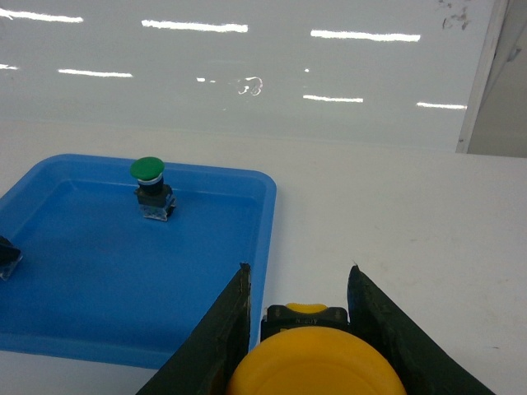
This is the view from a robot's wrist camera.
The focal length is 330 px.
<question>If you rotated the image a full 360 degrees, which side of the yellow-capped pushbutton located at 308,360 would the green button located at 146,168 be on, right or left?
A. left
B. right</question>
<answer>A. left</answer>
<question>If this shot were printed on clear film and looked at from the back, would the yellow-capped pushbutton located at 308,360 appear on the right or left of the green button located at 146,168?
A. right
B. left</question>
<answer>B. left</answer>
